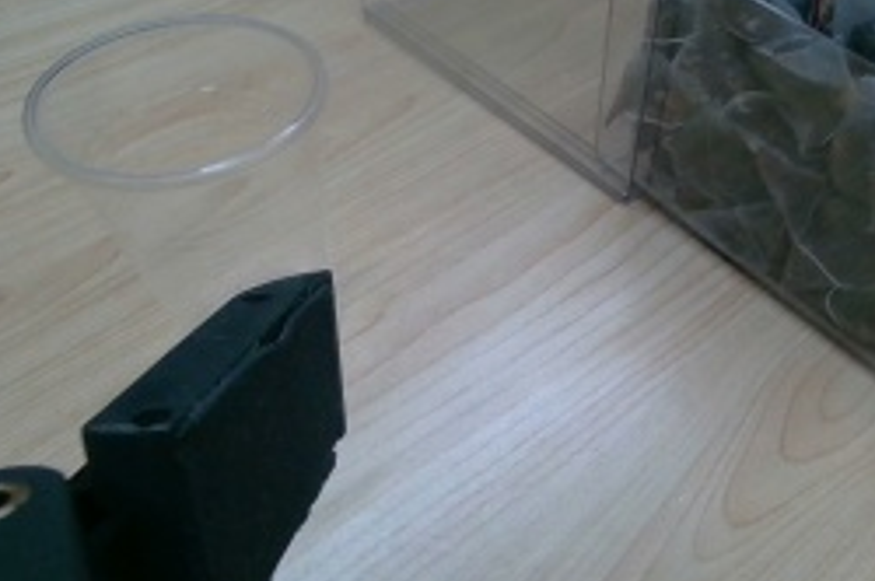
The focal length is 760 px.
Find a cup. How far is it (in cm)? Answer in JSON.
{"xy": [173, 110], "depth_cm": 22.1}
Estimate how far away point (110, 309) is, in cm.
25.6
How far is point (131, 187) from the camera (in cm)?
16.6
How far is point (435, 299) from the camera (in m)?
0.27
